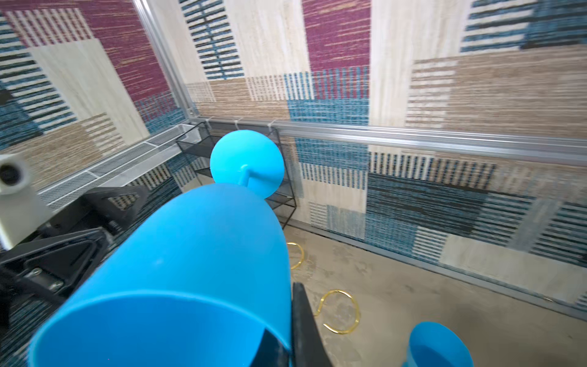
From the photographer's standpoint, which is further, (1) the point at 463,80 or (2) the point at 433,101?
(2) the point at 433,101

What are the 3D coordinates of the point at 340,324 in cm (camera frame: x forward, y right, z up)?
(51.8, 12.6, -33.6)

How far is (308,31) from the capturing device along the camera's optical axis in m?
0.431

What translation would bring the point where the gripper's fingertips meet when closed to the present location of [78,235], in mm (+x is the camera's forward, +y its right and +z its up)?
(103, -202, 1)

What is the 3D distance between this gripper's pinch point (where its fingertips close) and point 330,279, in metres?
0.575

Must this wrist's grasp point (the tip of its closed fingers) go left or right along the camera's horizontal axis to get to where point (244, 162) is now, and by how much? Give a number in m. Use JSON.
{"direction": "left", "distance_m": 0.044}

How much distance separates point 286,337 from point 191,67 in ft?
2.561

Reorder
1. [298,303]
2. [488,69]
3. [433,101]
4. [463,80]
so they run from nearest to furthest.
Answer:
[298,303] → [488,69] → [463,80] → [433,101]

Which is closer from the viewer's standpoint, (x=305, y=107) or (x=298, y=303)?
(x=298, y=303)

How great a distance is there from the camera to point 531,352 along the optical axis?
0.421 metres

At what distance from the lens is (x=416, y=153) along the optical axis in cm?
47.4

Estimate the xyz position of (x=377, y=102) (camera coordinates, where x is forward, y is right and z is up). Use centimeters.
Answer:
(45.0, 18.9, 16.1)

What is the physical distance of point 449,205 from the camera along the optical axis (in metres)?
0.504

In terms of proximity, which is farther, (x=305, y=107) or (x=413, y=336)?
(x=305, y=107)

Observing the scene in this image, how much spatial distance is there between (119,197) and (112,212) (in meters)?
0.022

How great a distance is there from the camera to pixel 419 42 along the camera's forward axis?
358mm

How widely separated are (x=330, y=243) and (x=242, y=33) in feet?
2.064

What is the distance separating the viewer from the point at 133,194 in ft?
0.878

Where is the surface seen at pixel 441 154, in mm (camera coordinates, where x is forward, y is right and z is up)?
(450, 329, 53)

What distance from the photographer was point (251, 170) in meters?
0.209

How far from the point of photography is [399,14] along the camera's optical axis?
348 mm

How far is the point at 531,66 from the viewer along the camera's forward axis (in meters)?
0.312

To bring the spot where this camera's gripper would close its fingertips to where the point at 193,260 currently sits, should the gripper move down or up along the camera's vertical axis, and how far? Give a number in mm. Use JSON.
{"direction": "up", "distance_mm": 28}

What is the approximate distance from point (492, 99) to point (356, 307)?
20.06 inches

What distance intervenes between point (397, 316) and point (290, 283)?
0.570 m

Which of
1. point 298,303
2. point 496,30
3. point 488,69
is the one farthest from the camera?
point 488,69

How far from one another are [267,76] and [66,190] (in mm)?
572
